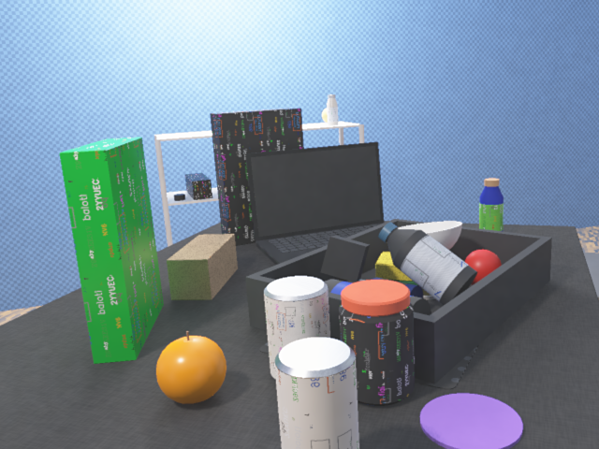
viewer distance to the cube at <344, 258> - 821 millimeters
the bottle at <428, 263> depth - 775 millimeters
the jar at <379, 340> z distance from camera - 567 millimeters
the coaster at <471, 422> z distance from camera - 545 millimeters
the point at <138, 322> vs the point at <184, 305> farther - the point at <184, 305>
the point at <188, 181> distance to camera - 2192 millimeters
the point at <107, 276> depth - 714 millimeters
